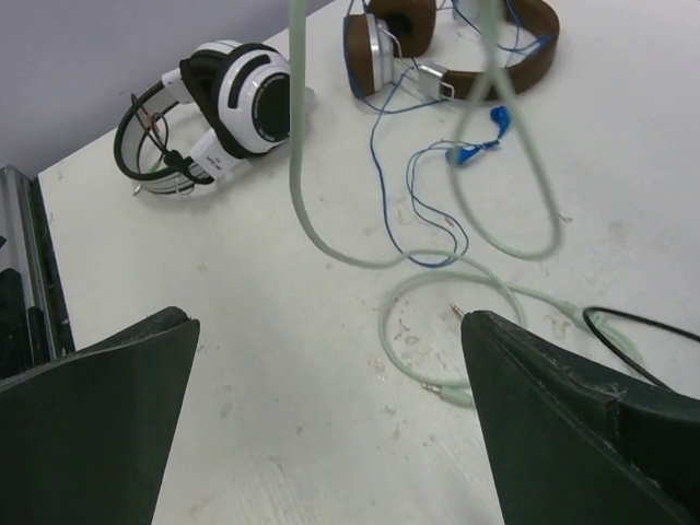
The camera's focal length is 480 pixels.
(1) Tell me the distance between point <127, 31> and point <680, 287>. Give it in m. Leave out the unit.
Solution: 0.637
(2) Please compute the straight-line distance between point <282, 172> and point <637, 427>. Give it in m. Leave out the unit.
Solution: 0.453
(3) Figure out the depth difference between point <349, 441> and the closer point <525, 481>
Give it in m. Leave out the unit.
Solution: 0.230
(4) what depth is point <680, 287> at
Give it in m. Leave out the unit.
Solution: 0.340
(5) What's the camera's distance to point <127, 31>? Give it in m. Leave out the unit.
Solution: 0.573
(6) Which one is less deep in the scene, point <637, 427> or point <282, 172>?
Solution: point <637, 427>
